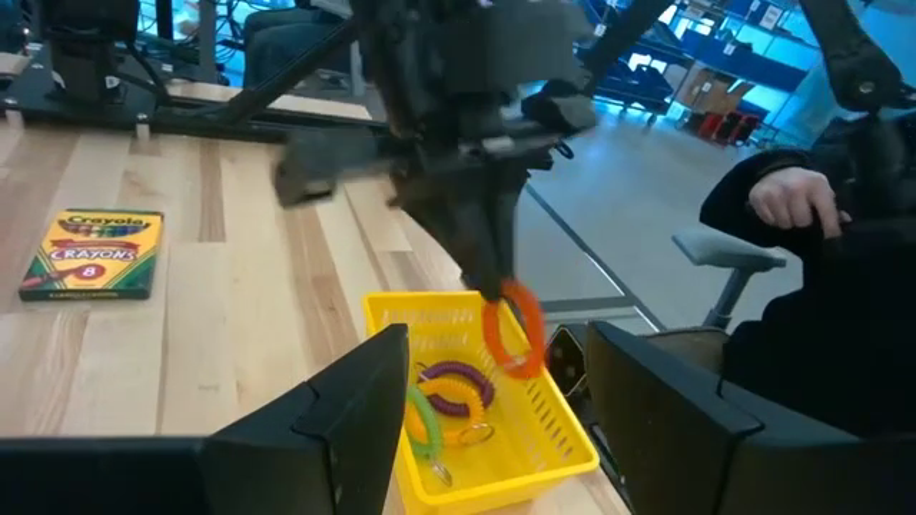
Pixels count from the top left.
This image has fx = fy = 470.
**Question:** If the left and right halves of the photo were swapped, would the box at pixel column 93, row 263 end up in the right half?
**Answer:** yes

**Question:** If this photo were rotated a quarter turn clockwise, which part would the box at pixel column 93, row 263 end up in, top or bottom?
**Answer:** top

